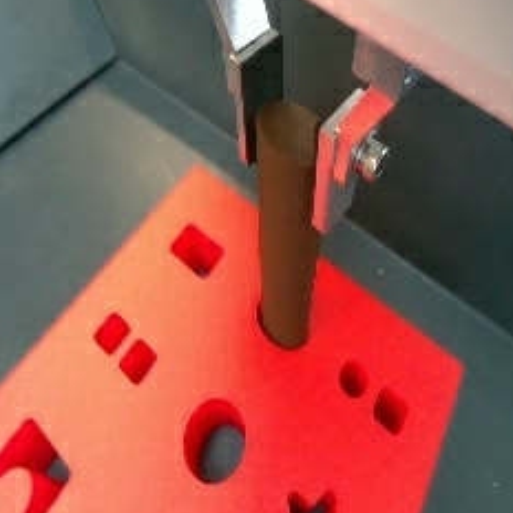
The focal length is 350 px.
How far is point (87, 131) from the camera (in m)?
0.38
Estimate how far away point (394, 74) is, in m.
0.10
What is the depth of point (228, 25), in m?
0.13
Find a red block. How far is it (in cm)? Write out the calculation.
Location: (354, 419)
Endpoints: (34, 349), (441, 349)
Size in pixels = 441 - 34 = 407 px
Actual size: about 26.3 cm
Distance from the camera = focal length * actual size / size in pixels = 350 * 26.3 / 407 = 22.6 cm
